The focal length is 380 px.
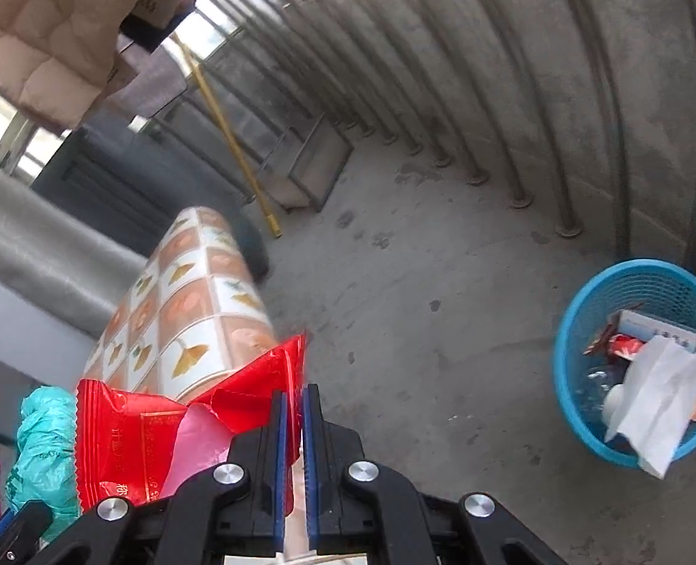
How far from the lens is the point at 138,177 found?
89.5 cm

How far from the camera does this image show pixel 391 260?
3.239 feet

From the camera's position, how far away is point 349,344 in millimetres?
917

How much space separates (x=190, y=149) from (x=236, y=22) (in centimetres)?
60.1

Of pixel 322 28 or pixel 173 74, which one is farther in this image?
pixel 173 74

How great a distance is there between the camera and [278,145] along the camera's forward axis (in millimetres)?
1381

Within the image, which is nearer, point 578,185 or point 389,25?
point 389,25

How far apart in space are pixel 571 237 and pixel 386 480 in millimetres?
805

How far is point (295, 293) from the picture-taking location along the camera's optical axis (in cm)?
115.5

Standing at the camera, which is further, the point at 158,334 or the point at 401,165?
the point at 401,165

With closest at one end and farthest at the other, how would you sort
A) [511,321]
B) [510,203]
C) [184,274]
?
1. [184,274]
2. [511,321]
3. [510,203]

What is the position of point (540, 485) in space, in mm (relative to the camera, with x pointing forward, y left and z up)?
(502, -338, -326)

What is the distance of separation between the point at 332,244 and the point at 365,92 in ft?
1.70

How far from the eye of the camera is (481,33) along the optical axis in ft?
2.02

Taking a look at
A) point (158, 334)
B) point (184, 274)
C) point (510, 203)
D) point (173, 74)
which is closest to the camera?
point (158, 334)

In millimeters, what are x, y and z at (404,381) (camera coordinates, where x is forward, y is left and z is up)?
(775, -125, -208)

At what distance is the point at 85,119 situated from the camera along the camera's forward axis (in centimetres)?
65.7

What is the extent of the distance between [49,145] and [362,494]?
1.75 m

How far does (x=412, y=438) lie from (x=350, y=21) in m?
0.95

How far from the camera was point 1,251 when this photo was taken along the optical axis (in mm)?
693

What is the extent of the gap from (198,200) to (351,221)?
1.566 ft

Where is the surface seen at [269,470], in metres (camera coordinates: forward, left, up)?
(0.079, 0.018, -0.045)

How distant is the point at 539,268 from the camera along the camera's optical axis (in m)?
0.72
